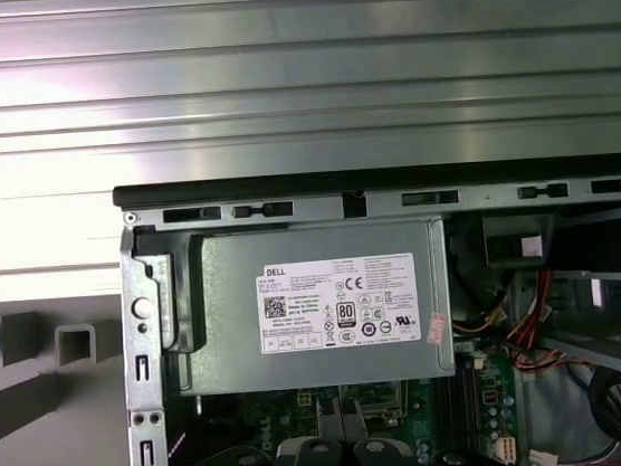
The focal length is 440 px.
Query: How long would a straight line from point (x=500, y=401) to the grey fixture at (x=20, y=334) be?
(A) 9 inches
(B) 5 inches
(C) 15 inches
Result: C
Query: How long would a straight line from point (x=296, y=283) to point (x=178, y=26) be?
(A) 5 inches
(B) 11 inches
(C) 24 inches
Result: B
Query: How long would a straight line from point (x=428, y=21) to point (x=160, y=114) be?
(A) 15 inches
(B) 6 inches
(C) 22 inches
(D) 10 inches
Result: D
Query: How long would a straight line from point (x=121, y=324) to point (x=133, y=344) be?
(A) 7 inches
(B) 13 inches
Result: A
